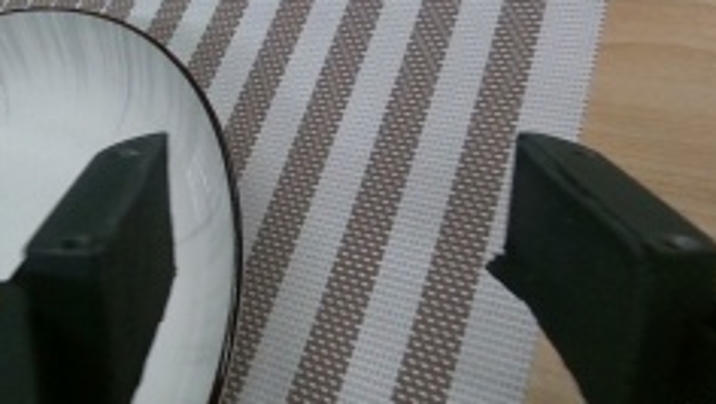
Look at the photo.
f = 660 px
Depth-wise, how much farther is pixel (34,86) than pixel (347,378)? Measure in centimeters. Digits only.
4.0
How far is pixel (310,202) from where the picture was taken? Measure in centimeters. Digits only.
17.3
Roughly how far is pixel (310,202) from pixel (292,214) in the actual scene? Measure in centimeters. Digits only.
0.6
For the log: distance between pixel (444,390) and pixel (471,116)? Measure in centimeters. Digits only.
6.8
How much distance separates the camera from pixel (471,116)? Measure in centimeters. Digits only.
17.2
